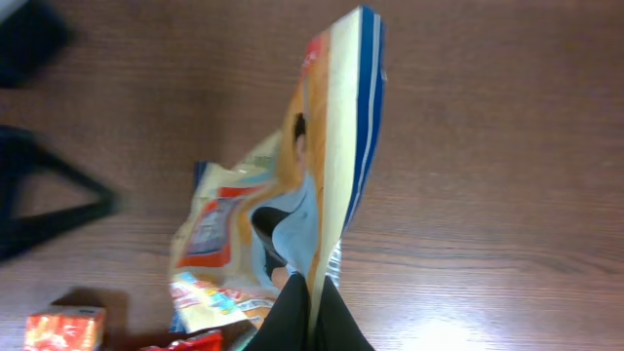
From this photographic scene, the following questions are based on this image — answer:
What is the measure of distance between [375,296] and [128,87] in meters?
0.314

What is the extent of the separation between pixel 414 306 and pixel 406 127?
0.179 m

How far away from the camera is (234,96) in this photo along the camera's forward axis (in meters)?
0.308

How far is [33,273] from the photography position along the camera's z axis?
29.0 centimetres

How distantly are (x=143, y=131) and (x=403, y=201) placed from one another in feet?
0.856

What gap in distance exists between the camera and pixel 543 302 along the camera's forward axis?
1.056 ft

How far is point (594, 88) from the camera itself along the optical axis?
332mm

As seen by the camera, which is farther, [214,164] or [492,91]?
[492,91]

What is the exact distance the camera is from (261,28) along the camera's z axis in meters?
0.311

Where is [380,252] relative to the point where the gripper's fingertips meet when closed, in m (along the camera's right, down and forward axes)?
(0.071, 0.042, 0.217)

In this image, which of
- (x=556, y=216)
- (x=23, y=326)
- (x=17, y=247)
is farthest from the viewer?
(x=556, y=216)

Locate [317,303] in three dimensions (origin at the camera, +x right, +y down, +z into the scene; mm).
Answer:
(2, 31, 75)

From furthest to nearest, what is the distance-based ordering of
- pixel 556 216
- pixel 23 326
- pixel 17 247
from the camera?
1. pixel 556 216
2. pixel 23 326
3. pixel 17 247

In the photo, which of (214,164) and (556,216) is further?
(556,216)

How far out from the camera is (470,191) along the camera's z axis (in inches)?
12.59

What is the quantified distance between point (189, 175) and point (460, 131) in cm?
27.3

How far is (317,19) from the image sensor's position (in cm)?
31.5

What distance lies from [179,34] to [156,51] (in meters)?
0.028

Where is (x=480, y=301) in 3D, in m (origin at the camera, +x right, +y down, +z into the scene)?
(0.173, 0.129, 0.317)

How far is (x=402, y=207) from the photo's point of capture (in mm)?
315

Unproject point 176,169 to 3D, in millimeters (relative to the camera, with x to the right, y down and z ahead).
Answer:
(-126, -5, 302)

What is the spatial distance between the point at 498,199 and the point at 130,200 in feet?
1.195

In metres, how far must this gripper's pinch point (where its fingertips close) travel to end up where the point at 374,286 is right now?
0.238

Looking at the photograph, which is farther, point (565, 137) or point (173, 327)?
point (565, 137)

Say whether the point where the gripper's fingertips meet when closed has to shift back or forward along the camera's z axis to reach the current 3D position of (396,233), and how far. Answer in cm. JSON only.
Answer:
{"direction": "forward", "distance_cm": 21.9}

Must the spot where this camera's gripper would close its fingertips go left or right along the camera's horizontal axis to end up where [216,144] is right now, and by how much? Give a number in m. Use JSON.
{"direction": "left", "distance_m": 0.089}

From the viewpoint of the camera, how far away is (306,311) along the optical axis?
0.075 metres
